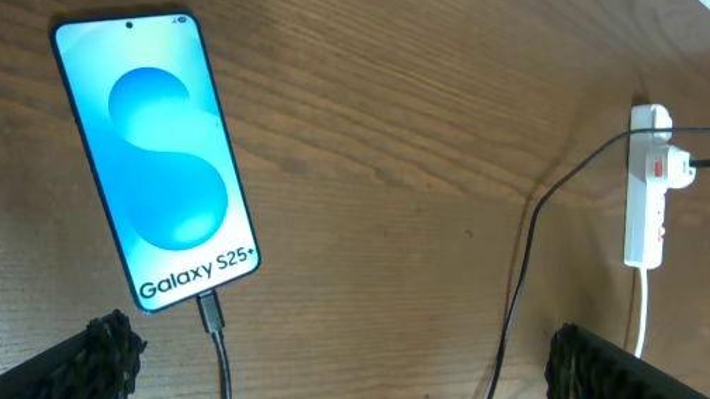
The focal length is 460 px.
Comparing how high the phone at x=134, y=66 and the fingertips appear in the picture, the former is higher.
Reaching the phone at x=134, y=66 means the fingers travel 10.9 centimeters to the left, 2.5 centimeters up and 17.1 centimeters forward.
